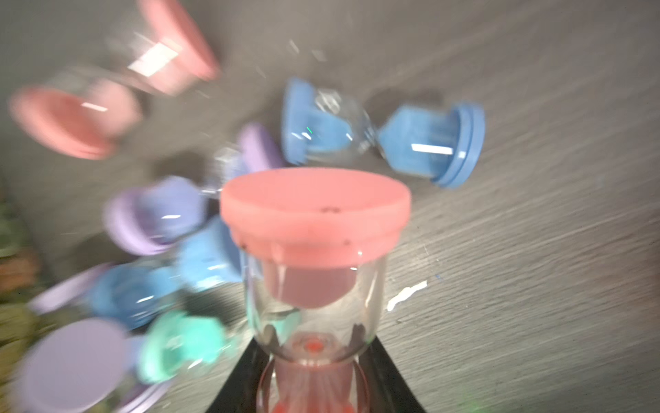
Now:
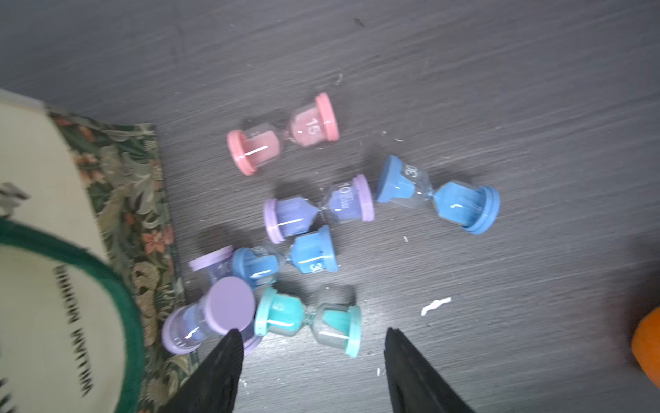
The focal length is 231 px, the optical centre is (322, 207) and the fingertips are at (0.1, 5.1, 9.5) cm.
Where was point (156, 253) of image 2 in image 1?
[18, 289]
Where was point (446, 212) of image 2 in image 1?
[402, 161]
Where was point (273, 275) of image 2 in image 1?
[174, 294]
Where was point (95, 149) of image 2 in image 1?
out of view
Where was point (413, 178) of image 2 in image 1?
[340, 114]
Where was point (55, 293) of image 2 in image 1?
out of view
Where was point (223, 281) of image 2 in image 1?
[62, 333]
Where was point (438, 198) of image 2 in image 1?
[386, 140]
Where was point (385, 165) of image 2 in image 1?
[284, 102]
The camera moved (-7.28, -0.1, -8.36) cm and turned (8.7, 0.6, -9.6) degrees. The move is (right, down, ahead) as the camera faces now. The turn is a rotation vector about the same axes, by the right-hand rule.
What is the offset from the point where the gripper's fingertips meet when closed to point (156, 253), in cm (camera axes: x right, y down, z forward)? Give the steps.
Match in image 1: (18, 289)
Lens distortion: small
Without the rotation = (18, 289) rotated by (-8.7, -0.6, 9.6) degrees = (-18, 275)
Parallax in x = -18 − 156 = -174 px
Pixels from centre = -18 − 322 = -340 px
Depth = (focal length × move right − pixels from centre × move ahead) ÷ parallax = (231 × (-7.28) − (-340) × (-8.36)) ÷ (-174) = (-1681.68 − 2842.4) ÷ (-174) = -4524.08 ÷ (-174) = 26.0 cm
Right of the camera ≈ -18.6 cm
Down from the camera ≈ 4.9 cm
From the fingertips = (right, down, depth) − fingertips = (-18.6, 4.9, 26.0) − (0.1, 5.1, 9.5) = (-18.7, -0.2, 16.5) cm
Is that point where the fingertips would close? no
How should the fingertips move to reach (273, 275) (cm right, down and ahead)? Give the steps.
Match in image 1: (174, 294)
Lens distortion: small
Without the rotation = (174, 294) rotated by (-8.7, -0.6, 9.6) degrees = (144, 308)
Parallax in x = 144 − 273 = -129 px
Pixels from centre = 144 − 322 = -178 px
Depth = (focal length × move right − pixels from centre × move ahead) ÷ parallax = (231 × (-7.28) − (-178) × (-8.36)) ÷ (-129) = (-1681.68 − 1488.08) ÷ (-129) = -3169.76 ÷ (-129) = 24.6 cm
Right of the camera ≈ -5.1 cm
Down from the camera ≈ 6.8 cm
From the fingertips = (right, down, depth) − fingertips = (-5.1, 6.8, 24.6) − (0.1, 5.1, 9.5) = (-5.2, 1.7, 15.1) cm
Is that point where the fingertips would close? no
